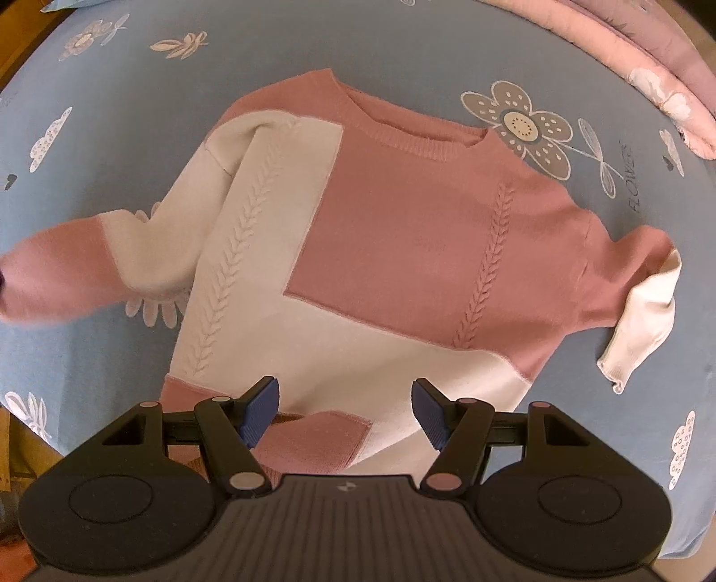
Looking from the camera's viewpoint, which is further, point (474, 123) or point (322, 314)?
point (474, 123)

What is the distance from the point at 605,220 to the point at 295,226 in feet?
1.34

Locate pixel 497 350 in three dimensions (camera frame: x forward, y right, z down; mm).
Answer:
(294, 144, 40)

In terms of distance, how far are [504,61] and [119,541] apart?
0.64 meters

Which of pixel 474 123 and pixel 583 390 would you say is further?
pixel 474 123

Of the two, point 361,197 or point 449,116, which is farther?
point 449,116

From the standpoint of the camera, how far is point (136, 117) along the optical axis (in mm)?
353

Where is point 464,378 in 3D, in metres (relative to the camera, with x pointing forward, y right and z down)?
(0.276, 0.103, 0.062)

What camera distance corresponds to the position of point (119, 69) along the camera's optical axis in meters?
0.38

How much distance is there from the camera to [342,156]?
317 millimetres

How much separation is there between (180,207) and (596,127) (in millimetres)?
617

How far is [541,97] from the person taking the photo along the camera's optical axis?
38.1 cm

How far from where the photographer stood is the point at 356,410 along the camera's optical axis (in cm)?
27.5

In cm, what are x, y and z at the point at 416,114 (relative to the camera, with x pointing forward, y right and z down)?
(34.3, 8.3, -22.7)

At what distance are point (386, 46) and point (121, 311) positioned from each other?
50.2cm

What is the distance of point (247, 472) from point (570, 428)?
0.08 meters

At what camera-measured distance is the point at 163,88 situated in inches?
14.30

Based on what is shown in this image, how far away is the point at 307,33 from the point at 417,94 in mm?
210

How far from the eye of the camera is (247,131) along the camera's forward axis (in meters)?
0.32

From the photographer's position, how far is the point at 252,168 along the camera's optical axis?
304 mm

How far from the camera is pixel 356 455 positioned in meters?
0.24
